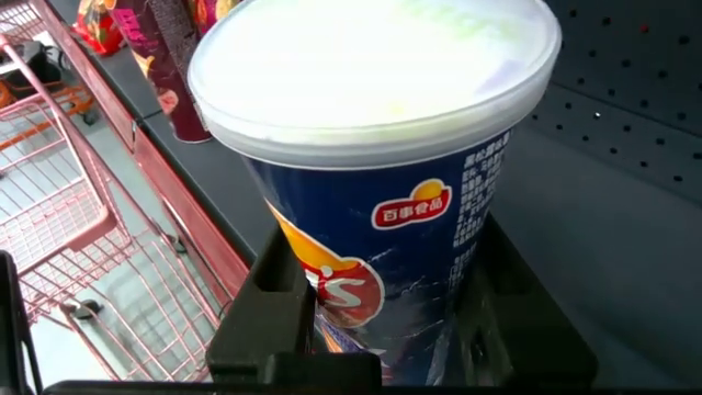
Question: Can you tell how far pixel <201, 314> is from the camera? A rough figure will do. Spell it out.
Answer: forty-seven inches

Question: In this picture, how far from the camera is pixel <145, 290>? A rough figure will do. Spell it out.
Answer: fifty inches

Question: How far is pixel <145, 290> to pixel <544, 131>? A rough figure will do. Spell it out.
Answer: fifty-three inches

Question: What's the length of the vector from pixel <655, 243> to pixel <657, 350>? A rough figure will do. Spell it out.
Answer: three inches

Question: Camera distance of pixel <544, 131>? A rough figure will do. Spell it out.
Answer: fourteen inches

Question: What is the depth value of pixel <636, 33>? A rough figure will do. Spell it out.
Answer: eleven inches

